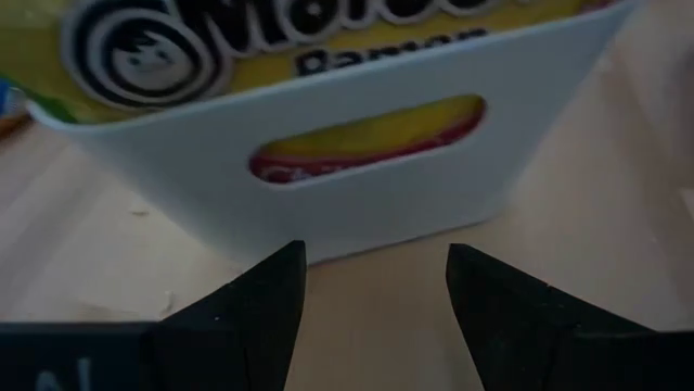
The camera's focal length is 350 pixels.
### Is the shrimp ramen packet @ (112,60) on the gripper's right or left side?
In the photo, the shrimp ramen packet @ (112,60) is found to the left of the gripper.

